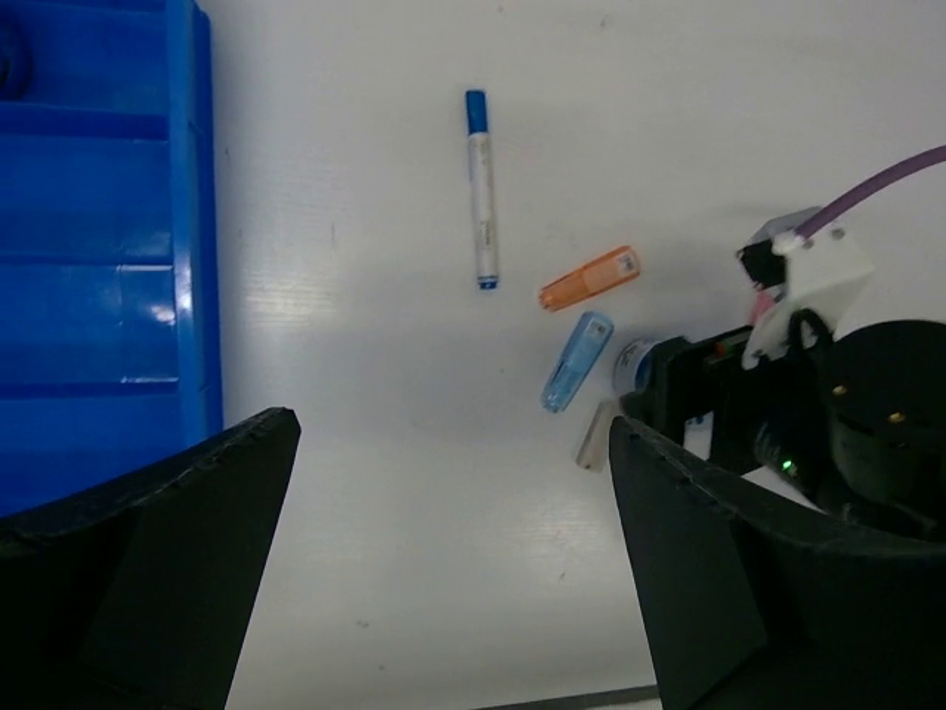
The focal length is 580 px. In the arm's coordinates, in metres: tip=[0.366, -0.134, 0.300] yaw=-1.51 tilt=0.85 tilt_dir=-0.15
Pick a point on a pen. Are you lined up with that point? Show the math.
Pen: pixel (481, 156)
Where the gripper would land, going straight down: (378, 361)
Gap right in the image ≈ 0.074 m
Gap up in the image ≈ 0.151 m
Image right, in the arm's axes = (cos(yaw), sin(yaw)) = (cos(-1.51), sin(-1.51)) = (0.061, -0.998)
Image up, in the arm's axes = (-sin(yaw), cos(yaw)) = (0.998, 0.061)
Move = gap right * image right + gap up * image up = 0.074 * (0.061, -0.998) + 0.151 * (0.998, 0.061) = (0.155, -0.065) m
Goal = tip + move = (0.366, -0.134) + (0.155, -0.065) = (0.521, -0.199) m
Distance to move = sqrt(0.155^2 + (-0.065)^2) = 0.168 m
Lined up (within 0.02 m)? 0.168 >= 0.02, so no
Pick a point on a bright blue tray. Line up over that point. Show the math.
Bright blue tray: pixel (110, 317)
Where the gripper would land, going straight down: (378, 361)
Gap right in the image ≈ -0.179 m
Gap up in the image ≈ 0.032 m
Image right, in the arm's axes = (cos(yaw), sin(yaw)) = (cos(-1.51), sin(-1.51)) = (0.061, -0.998)
Image up, in the arm's axes = (-sin(yaw), cos(yaw)) = (0.998, 0.061)
Move = gap right * image right + gap up * image up = -0.179 * (0.061, -0.998) + 0.032 * (0.998, 0.061) = (0.021, 0.181) m
Goal = tip + move = (0.366, -0.134) + (0.021, 0.181) = (0.387, 0.047) m
Distance to move = sqrt(0.021^2 + 0.181^2) = 0.182 m
Lined up before moving (within 0.02 m)? 0.182 >= 0.02, so no
